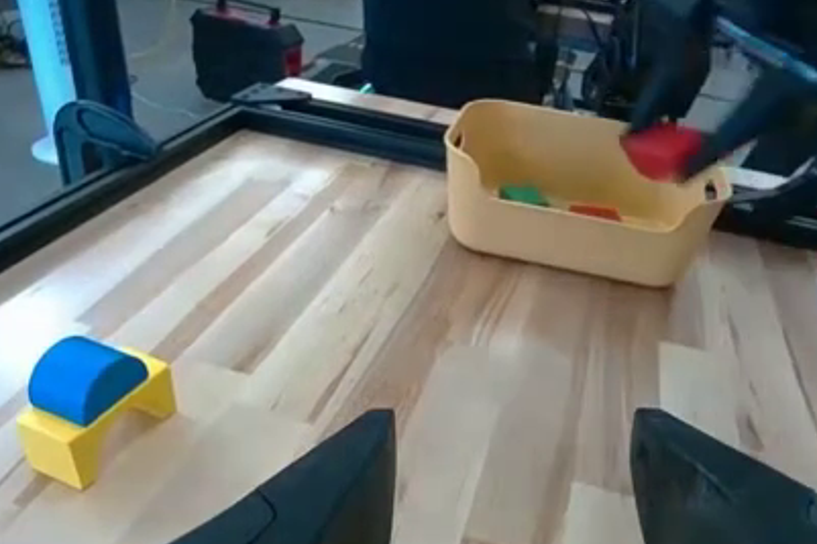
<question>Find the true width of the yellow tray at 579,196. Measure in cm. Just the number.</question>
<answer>18.9</answer>
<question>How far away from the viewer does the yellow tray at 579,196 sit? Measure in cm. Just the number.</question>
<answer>57.3</answer>
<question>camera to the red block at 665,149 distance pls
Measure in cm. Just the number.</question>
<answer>35.5</answer>
